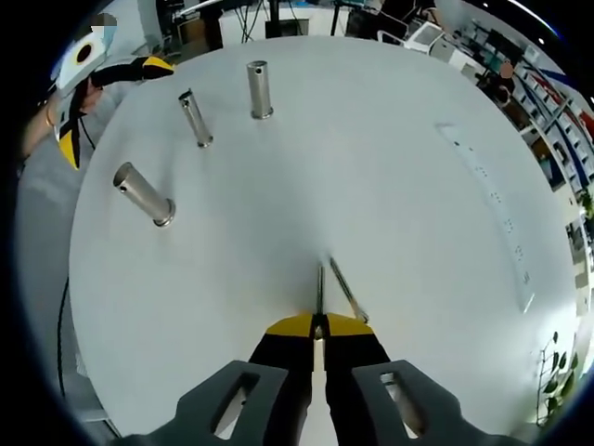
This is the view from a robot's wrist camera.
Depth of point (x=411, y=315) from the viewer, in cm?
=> ~12.3 centimeters
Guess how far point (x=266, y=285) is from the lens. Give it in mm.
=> ~127 millimeters
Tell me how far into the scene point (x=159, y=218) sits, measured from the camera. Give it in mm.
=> ~129 millimeters
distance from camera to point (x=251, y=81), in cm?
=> ~14.3 centimeters
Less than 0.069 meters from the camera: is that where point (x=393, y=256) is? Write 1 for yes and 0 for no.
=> 0
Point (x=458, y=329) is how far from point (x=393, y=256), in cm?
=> ~9.9 centimeters
